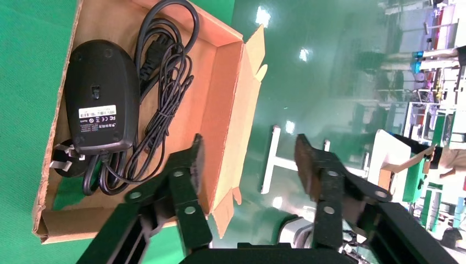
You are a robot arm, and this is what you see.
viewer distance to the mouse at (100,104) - 19.9 centimeters
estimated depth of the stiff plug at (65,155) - 21.0 centimeters
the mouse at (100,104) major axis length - 9.7 centimeters
